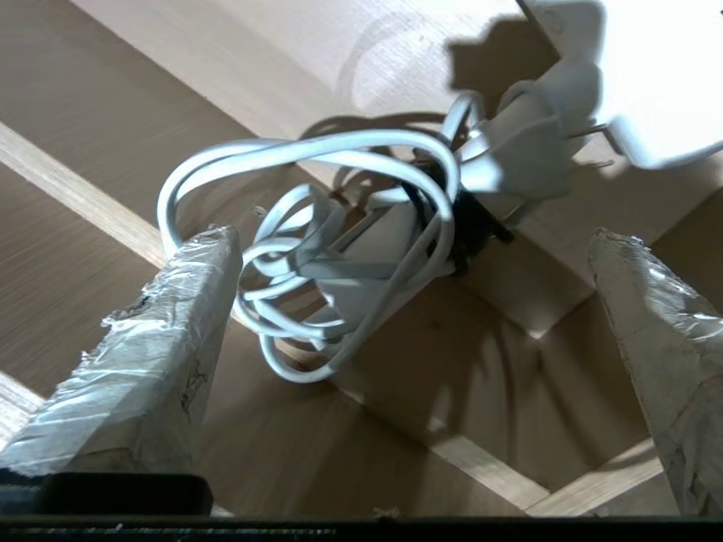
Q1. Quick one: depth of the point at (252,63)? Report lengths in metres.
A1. around 0.281 m

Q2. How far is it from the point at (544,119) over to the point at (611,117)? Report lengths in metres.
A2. around 0.025 m

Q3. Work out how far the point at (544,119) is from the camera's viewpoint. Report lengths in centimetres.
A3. around 17.1 cm

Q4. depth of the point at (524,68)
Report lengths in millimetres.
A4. around 246 mm

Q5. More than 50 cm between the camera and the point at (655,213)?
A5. no

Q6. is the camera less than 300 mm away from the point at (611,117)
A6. yes

